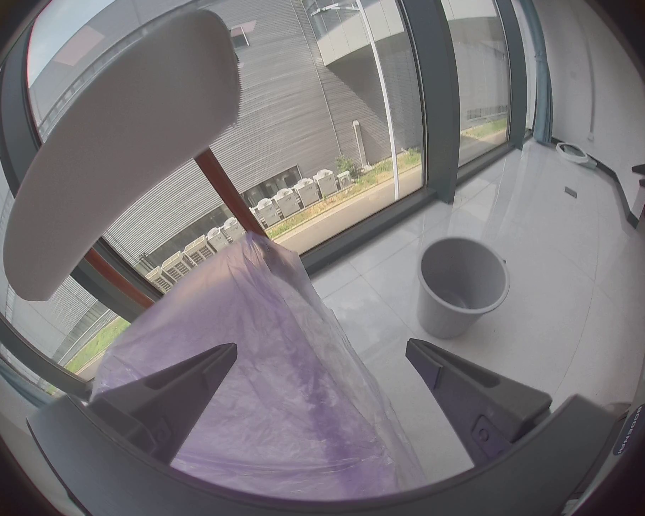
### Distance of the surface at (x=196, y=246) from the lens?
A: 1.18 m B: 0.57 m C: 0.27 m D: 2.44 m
B

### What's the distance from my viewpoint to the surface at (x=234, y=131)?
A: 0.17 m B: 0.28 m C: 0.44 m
C

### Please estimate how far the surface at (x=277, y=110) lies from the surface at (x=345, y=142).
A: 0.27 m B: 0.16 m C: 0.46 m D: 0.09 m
A

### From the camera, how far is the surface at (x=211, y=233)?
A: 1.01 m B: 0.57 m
B

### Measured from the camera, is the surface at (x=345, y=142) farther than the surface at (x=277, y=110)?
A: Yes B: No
A

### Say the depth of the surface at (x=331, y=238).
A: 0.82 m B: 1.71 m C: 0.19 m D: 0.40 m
A

